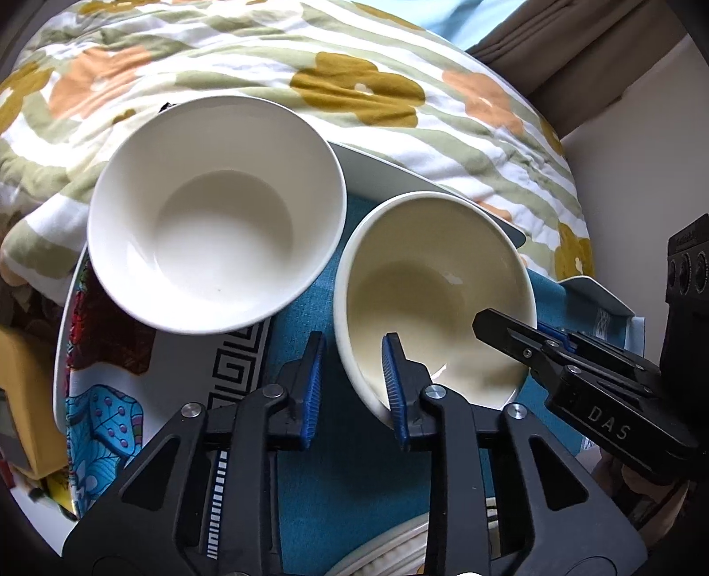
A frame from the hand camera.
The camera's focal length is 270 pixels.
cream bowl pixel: (433, 288)
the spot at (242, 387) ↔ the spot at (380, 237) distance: 0.099 m
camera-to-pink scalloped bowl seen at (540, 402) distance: Not found
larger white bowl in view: Yes
